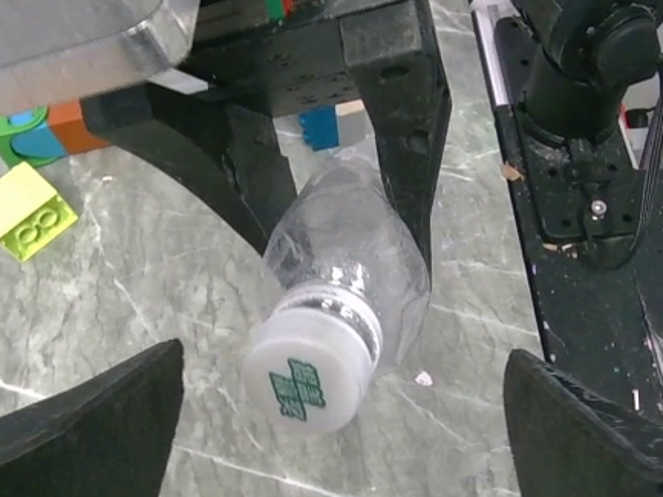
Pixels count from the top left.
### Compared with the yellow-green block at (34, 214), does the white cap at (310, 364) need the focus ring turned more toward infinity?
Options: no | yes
no

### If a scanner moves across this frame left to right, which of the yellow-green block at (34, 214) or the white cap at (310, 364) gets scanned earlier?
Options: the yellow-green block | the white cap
the yellow-green block

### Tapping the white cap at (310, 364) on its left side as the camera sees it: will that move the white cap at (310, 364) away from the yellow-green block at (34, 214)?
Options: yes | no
yes

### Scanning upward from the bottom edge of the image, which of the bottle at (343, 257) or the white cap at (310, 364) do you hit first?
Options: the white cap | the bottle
the white cap

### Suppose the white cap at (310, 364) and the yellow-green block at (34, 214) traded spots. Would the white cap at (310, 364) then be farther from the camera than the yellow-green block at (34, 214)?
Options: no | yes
yes

